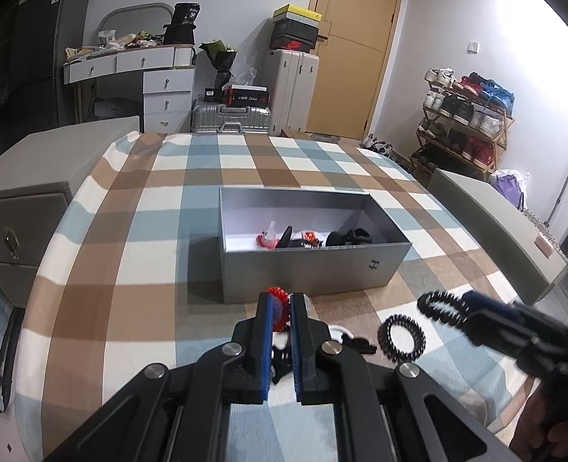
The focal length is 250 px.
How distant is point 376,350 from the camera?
0.182 m

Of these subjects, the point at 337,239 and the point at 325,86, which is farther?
the point at 325,86

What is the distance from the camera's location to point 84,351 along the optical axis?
13.8 centimetres

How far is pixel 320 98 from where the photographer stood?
81.97 inches

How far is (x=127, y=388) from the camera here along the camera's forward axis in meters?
0.052

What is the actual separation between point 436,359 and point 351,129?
99.58 inches

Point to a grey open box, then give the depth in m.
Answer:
[313, 274], 0.214 m

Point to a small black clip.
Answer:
(357, 344)

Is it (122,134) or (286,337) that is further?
(122,134)

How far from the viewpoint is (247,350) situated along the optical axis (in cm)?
7.8

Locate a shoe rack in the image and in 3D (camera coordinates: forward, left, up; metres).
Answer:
(467, 120), at (1.127, -1.136, 0.695)

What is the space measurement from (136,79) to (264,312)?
2.124 metres

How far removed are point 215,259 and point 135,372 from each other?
14.0cm

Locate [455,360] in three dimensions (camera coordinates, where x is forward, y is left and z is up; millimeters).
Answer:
(190, -181, -133)

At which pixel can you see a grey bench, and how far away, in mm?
(495,226), 394 mm

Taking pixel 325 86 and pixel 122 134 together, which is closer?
pixel 122 134

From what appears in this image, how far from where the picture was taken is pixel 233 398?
63 millimetres

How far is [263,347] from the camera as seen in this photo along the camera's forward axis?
0.079 meters

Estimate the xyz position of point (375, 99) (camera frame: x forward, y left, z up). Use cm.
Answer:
(218.3, -93.8, 135.0)

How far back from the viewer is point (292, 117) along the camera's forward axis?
1.636 meters

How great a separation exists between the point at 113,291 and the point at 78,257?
7.7cm

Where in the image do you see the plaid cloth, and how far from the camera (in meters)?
[150, 213], 0.292 meters
